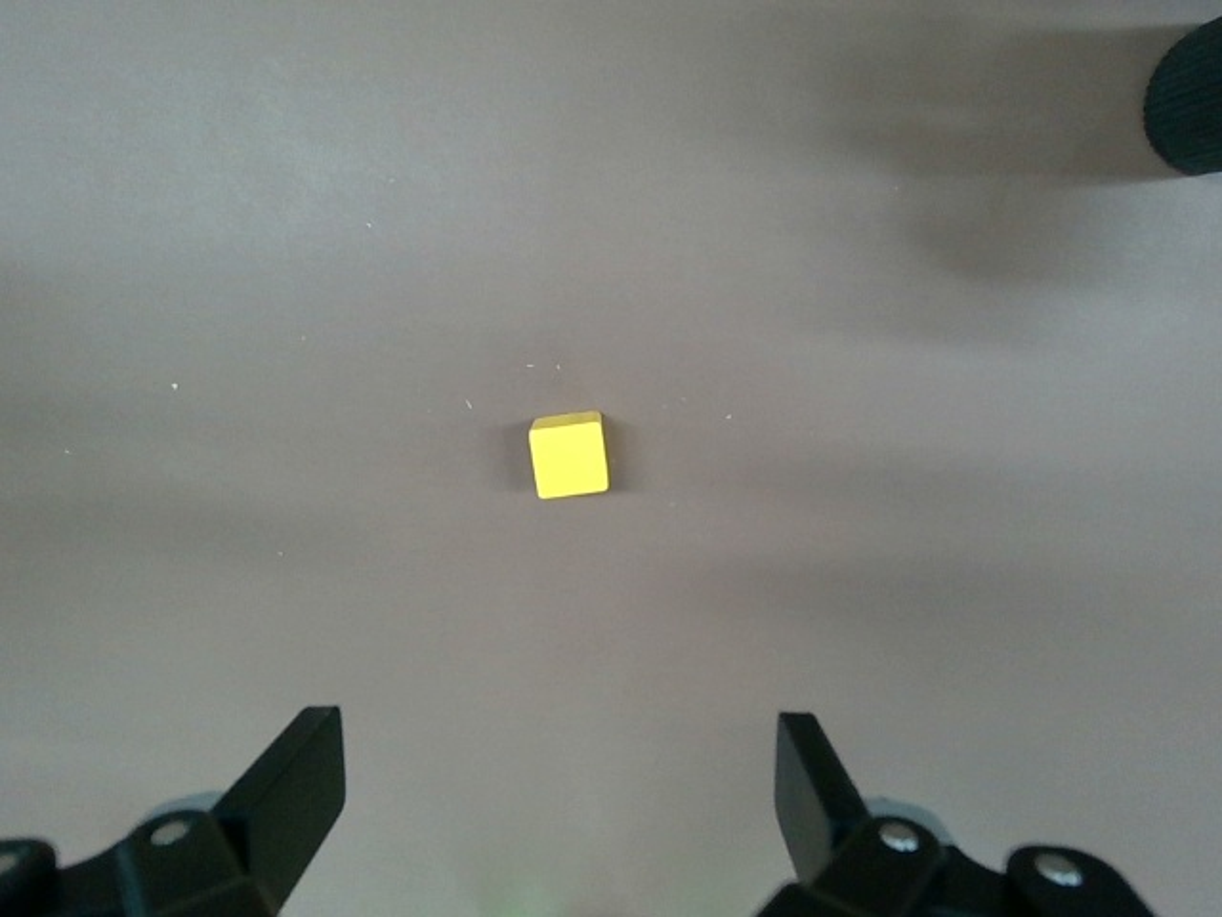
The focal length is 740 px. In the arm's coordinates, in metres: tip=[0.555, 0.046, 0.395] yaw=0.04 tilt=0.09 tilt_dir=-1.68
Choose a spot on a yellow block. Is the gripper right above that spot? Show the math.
Yellow block: at (566, 440)
Spot straight below the gripper: (601, 444)
Gap right in the picture ≈ -0.024 m
Gap up in the picture ≈ 0.004 m
Picture right, in the arm's axes = (cos(yaw), sin(yaw)) = (cos(0.04), sin(0.04)) = (0.999, 0.040)
Picture up, in the arm's axes = (-sin(yaw), cos(yaw)) = (-0.040, 0.999)
Move = gap right × picture right + gap up × picture up = -0.024 × (0.999, 0.040) + 0.004 × (-0.040, 0.999) = (-0.024, 0.003) m
New position = tip + move = (0.555, 0.046) + (-0.024, 0.003) = (0.531, 0.049) m
Distance to move = √((-0.024)² + 0.003²) = 0.024 m
Lined up (within 0.02 m)? 0.024 ≥ 0.02, so no
